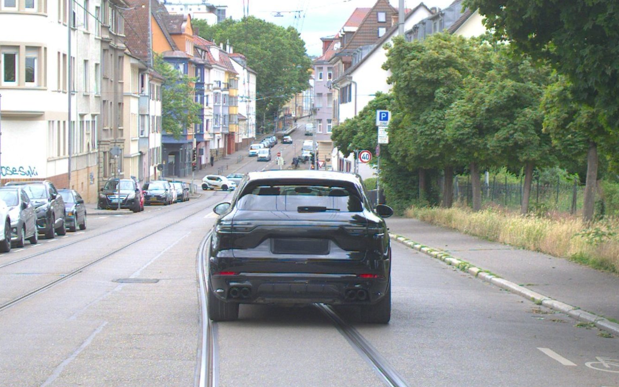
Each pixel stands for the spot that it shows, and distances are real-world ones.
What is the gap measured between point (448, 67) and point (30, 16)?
28246 millimetres

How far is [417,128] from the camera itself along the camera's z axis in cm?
5108

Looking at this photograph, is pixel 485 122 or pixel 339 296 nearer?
pixel 339 296

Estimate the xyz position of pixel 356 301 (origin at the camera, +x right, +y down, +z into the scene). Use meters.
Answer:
(0.48, 1.09, 16.29)

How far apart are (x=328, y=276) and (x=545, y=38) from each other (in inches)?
220

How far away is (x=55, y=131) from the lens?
72.5 m

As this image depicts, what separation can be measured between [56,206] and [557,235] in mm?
15235

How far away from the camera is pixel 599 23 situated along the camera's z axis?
1734 centimetres

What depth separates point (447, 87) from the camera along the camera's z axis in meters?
48.8

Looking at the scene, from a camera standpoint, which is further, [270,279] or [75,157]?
[75,157]

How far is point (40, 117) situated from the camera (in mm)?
71924

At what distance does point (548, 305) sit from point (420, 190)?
4539 cm

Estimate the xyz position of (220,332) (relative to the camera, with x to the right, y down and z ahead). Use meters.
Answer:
(-0.94, 1.45, 16.81)

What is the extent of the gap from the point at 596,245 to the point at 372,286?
1627cm

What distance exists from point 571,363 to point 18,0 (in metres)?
59.5

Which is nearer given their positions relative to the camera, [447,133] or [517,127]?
[517,127]

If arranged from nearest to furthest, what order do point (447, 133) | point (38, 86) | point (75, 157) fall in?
point (447, 133) → point (38, 86) → point (75, 157)

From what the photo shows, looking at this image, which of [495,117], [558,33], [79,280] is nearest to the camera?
[558,33]

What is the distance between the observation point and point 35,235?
38.6 m

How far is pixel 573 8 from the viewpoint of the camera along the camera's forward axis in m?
17.6

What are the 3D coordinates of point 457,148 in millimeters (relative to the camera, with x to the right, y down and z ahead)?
(4500, -1353, 48630)

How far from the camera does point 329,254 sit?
52.3ft

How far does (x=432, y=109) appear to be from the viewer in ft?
161
